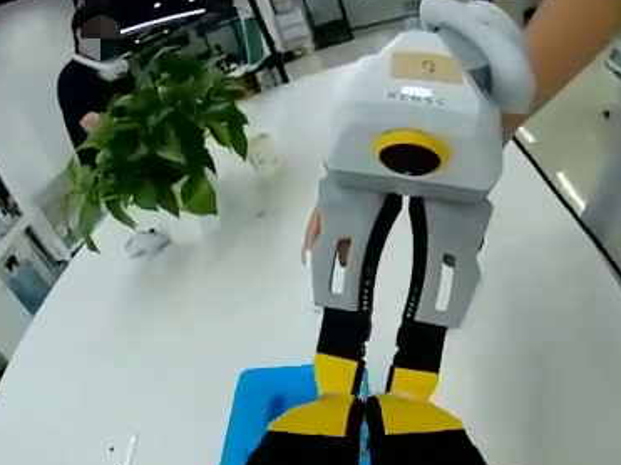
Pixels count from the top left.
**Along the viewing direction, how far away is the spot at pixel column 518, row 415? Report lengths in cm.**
I'd say 22.5 cm.

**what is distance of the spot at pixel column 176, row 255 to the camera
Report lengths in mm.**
That's 652 mm.

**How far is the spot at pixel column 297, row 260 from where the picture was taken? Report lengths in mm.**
504 mm.

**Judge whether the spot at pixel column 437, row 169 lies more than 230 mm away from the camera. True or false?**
false

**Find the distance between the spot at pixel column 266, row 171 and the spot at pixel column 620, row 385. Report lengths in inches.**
roughly 28.5 in

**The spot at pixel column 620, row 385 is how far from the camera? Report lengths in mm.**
192 mm or so.

